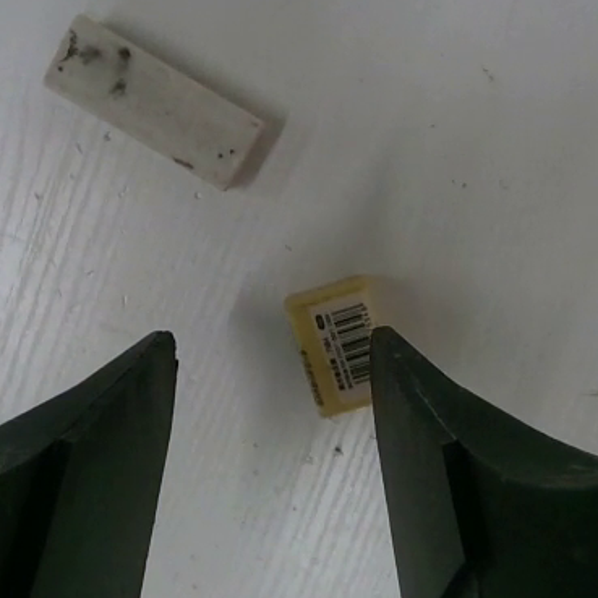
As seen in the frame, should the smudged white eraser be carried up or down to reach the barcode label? down
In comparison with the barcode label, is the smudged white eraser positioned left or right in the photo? left
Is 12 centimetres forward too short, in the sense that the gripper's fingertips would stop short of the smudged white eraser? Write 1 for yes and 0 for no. 0
